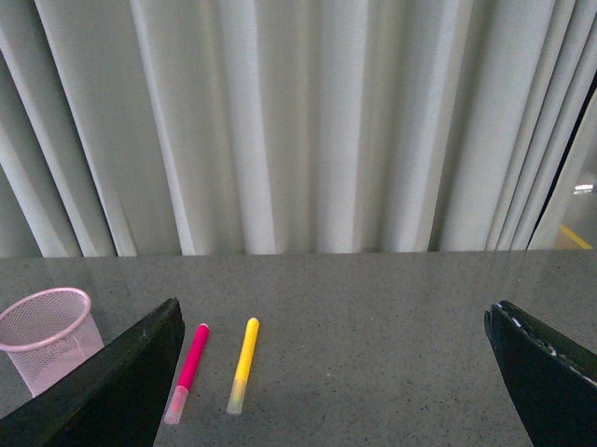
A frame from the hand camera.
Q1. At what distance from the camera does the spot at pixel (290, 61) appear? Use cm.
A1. The spot at pixel (290, 61) lies at roughly 54.5 centimeters from the camera.

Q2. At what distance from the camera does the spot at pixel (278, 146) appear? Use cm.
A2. The spot at pixel (278, 146) lies at roughly 58.4 centimeters from the camera.

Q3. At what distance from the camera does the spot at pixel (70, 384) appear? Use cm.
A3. The spot at pixel (70, 384) lies at roughly 6.7 centimeters from the camera.

